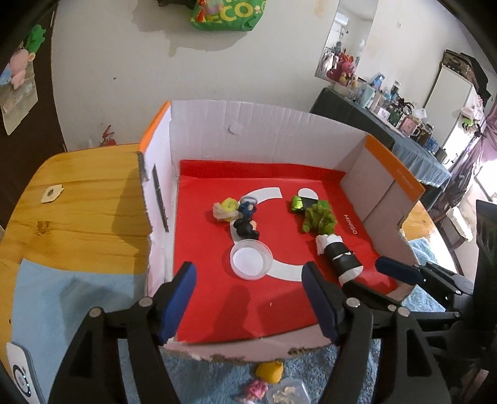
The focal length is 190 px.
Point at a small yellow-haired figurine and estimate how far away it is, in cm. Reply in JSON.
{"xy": [225, 211], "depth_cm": 20.0}
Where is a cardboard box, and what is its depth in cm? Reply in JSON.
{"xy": [228, 131], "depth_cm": 20.9}
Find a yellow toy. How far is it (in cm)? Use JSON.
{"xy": [270, 372], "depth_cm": 11.1}
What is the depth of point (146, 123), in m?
0.980
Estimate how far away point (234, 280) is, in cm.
17.0
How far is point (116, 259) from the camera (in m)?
0.163
